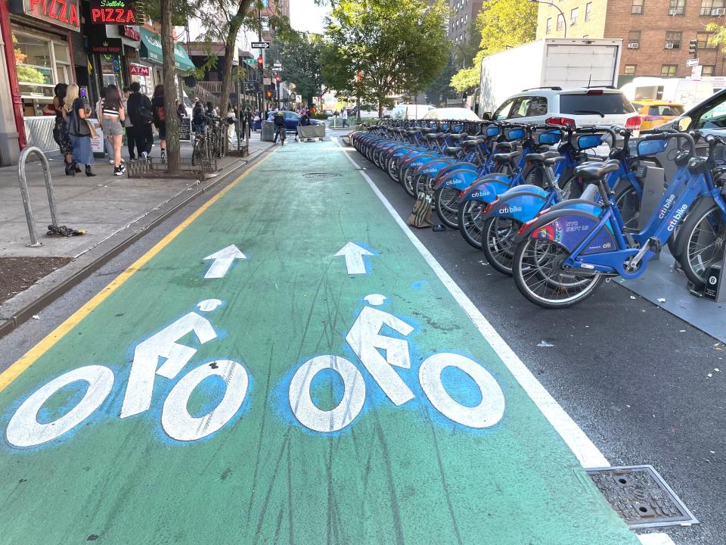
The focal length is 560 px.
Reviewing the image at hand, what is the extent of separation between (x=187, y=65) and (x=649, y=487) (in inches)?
1154

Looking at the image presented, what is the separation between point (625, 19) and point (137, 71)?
147ft

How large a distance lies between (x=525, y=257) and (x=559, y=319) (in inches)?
23.5

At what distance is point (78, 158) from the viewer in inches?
490

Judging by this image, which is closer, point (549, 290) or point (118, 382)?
point (118, 382)

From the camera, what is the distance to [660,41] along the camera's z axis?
51906mm

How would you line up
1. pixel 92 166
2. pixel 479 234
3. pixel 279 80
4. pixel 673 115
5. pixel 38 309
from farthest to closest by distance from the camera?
pixel 279 80, pixel 673 115, pixel 92 166, pixel 479 234, pixel 38 309

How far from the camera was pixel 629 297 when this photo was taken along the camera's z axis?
5.38 metres

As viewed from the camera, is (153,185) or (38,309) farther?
(153,185)

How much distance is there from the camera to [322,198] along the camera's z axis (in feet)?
36.5

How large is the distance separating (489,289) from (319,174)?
10.5m

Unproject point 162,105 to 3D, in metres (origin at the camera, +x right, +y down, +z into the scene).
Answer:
(-5.68, -4.72, 15.95)

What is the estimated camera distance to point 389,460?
2896mm

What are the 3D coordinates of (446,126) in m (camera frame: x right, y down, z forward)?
(2.04, -3.58, 13.78)

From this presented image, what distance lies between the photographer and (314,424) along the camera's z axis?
3219 millimetres

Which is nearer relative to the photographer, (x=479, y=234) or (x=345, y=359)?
(x=345, y=359)

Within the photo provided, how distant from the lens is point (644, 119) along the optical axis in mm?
24625

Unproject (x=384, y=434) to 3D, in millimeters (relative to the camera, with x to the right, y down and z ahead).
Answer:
(119, 897, 3117)

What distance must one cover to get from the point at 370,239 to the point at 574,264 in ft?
11.1

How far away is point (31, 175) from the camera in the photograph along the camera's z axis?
42.4ft

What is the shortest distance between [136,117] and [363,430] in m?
13.9

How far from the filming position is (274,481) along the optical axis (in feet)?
9.00

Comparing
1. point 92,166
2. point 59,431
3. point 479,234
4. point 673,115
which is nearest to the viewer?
point 59,431
